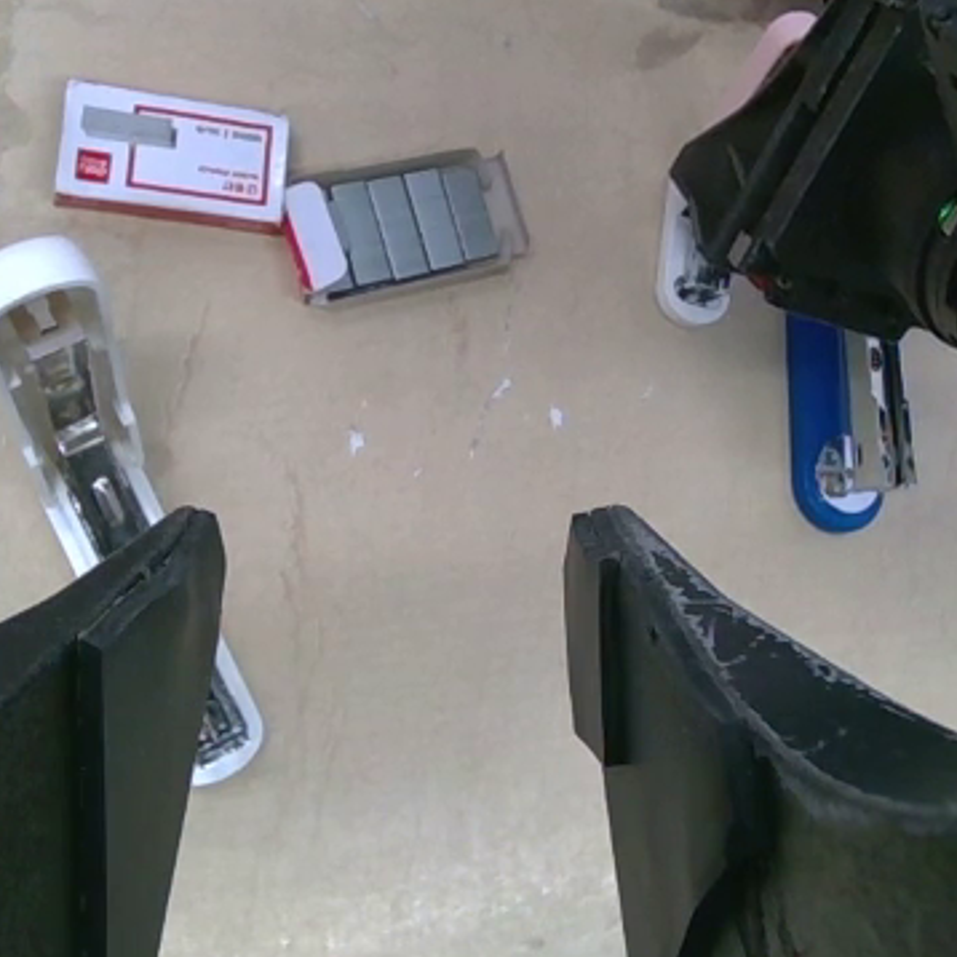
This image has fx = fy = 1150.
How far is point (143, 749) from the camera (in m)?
0.108
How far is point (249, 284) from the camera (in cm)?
37.0
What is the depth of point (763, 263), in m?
0.310
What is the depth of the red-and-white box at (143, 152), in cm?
34.2
